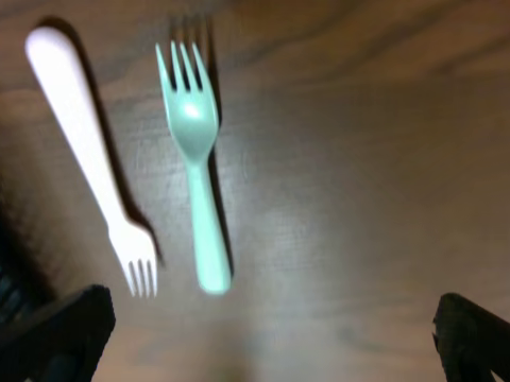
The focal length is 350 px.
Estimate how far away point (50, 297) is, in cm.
24.7
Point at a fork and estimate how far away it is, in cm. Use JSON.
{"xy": [51, 49], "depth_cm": 15.4}
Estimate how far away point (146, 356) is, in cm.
28.7
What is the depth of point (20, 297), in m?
0.223
